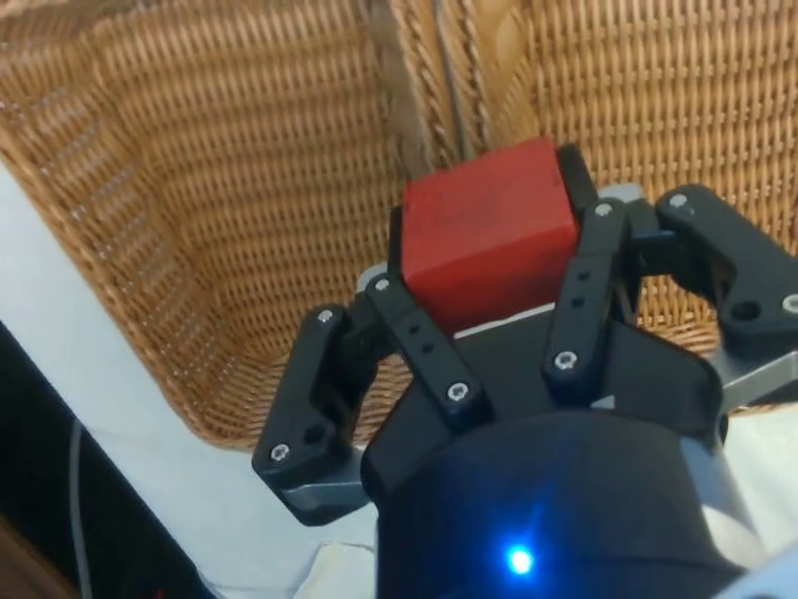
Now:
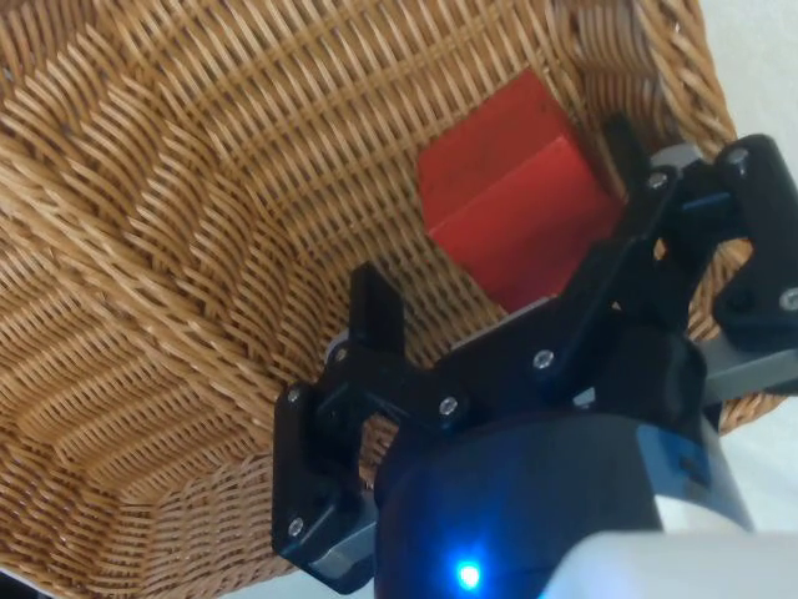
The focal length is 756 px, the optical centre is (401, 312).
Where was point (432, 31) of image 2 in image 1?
[741, 50]
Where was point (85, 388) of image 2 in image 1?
[284, 243]
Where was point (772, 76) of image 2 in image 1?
out of view
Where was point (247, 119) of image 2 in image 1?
[574, 67]
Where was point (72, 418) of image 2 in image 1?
[255, 266]
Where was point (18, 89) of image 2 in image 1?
out of view
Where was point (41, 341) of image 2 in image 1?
[279, 191]
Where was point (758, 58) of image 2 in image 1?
out of view
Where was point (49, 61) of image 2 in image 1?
out of view
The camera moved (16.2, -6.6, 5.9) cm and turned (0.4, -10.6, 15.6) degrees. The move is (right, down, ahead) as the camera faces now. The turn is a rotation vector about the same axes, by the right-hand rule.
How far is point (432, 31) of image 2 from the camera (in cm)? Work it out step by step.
Match in image 1: (741, 50)
Lens distortion: small
With the camera's turn undone = (741, 50) rotated by (-0.4, 10.6, -15.6) degrees = (828, -79)
Parallax in x = 828 - 432 = 396 px
Pixels from centre = 828 - 401 = 427 px
Depth = (focal length × move right - pixels from centre × move ahead) / parallax = (756 × 16.2 - 427 × 5.9) / 396 = (12247.2 - 2519.3) / 396 = 9727.9 / 396 = 24.6 cm
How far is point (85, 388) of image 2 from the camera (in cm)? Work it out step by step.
Match in image 1: (284, 243)
Lens distortion: small
With the camera's turn undone = (284, 243) rotated by (-0.4, 10.6, -15.6) degrees = (410, 264)
Parallax in x = 410 - 85 = 325 px
Pixels from centre = 410 - 401 = 9 px
Depth = (focal length × move right - pixels from centre × move ahead) / parallax = (756 × 16.2 - 9 × 5.9) / 325 = (12247.2 - 53.1) / 325 = 12194.1 / 325 = 37.5 cm
